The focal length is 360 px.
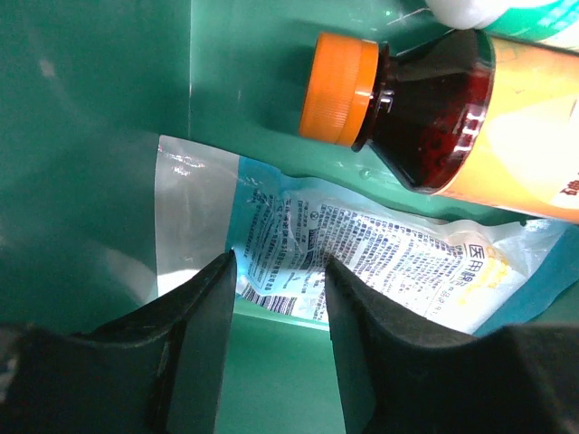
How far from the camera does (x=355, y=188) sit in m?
0.14

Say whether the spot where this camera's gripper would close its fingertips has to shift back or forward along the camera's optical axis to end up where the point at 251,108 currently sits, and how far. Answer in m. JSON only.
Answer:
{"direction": "back", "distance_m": 0.020}

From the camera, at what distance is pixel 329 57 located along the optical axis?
0.289 ft

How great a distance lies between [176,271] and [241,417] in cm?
7.0

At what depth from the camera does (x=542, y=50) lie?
0.08 metres

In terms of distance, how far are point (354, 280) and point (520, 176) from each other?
0.176 ft

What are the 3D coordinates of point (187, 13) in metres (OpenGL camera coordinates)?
(-0.030, 0.065, -0.111)

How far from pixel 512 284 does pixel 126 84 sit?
0.15 meters

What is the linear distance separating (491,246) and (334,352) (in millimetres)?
73

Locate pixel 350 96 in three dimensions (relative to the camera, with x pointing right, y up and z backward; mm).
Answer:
(17, 31, -89)

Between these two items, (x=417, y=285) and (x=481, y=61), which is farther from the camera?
(x=417, y=285)

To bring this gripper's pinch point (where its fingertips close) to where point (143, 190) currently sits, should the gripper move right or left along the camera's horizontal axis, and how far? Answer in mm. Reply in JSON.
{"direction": "left", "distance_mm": 44}

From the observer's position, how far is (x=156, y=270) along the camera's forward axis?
0.480ft

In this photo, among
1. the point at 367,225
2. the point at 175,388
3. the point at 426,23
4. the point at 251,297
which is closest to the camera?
the point at 175,388

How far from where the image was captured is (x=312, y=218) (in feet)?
0.44

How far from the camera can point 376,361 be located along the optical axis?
0.07 meters

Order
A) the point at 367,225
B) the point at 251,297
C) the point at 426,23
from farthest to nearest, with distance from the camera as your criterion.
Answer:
1. the point at 251,297
2. the point at 367,225
3. the point at 426,23

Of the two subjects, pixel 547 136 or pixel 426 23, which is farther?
pixel 426 23

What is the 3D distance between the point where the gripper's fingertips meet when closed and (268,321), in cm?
6.0

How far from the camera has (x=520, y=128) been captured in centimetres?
8.3

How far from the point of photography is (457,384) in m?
0.04

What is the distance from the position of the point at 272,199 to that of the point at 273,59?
0.162 ft

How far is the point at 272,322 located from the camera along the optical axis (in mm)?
196

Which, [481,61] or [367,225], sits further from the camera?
[367,225]

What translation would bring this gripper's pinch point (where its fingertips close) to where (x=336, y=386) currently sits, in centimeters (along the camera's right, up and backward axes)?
(2.9, -6.5, -2.9)

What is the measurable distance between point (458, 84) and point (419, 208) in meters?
0.07

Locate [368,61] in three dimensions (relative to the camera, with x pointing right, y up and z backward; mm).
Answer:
(22, 40, -89)
